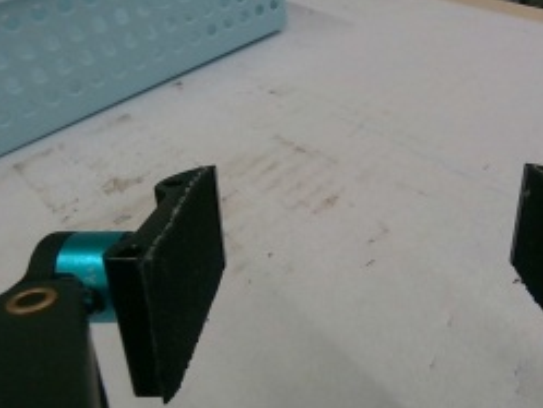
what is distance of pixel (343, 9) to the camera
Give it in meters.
0.439 m
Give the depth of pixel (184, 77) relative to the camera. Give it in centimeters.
37.2 cm
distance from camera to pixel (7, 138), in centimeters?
31.7 cm
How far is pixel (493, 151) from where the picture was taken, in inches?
9.6 in
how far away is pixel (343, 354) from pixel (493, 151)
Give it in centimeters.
14.6 cm
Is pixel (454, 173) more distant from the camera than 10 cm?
yes
